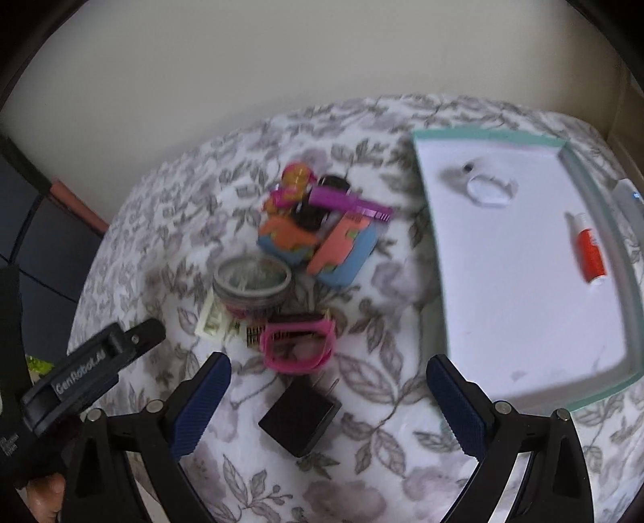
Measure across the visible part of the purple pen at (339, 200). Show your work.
Physical span ≈ 8.2 cm
Edges: (310, 193), (392, 214)
Apparent span = sqrt((392 - 310)^2 + (214 - 193)^2) = 85 px
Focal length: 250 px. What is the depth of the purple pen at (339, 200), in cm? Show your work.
Distance = focal length * physical span / apparent span = 250 * 8.2 / 85 = 24.1 cm
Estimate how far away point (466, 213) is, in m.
0.204
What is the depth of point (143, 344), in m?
0.122
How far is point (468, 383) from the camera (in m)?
0.080
